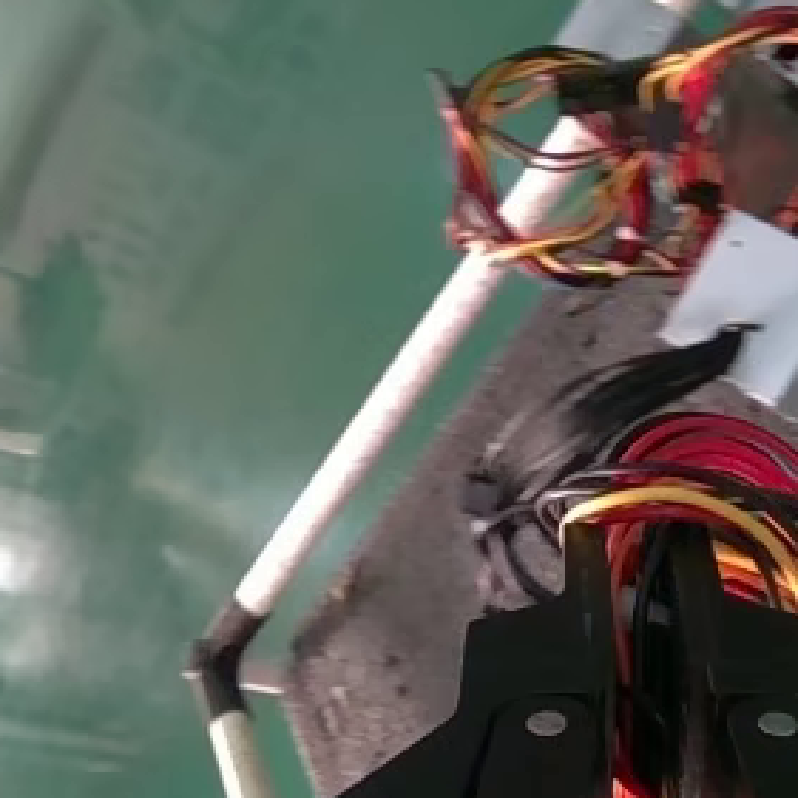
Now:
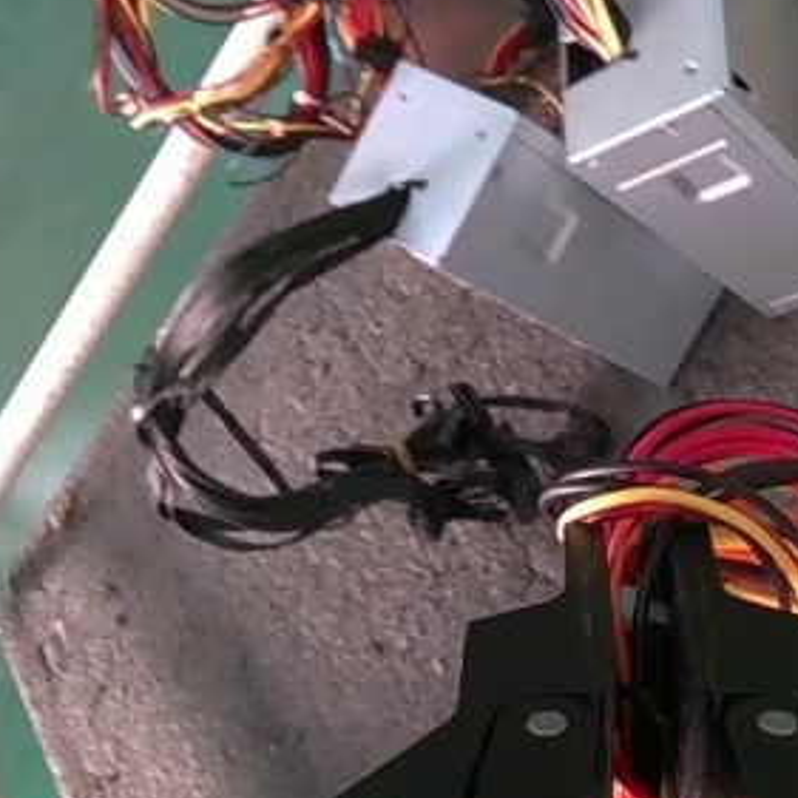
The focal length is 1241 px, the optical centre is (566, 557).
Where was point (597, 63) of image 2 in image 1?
out of view
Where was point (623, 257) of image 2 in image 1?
out of view
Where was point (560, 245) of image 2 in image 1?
out of view
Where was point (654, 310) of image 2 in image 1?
out of view
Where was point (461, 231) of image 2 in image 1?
out of view
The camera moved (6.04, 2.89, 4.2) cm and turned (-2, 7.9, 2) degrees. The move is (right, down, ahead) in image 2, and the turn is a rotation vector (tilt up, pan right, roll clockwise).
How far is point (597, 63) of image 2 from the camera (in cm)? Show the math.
Same point in image 1: out of view, so can't triangulate
Depth ~ 43.9 cm
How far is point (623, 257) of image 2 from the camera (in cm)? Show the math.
Same point in image 1: out of view, so can't triangulate
Depth ~ 51.6 cm
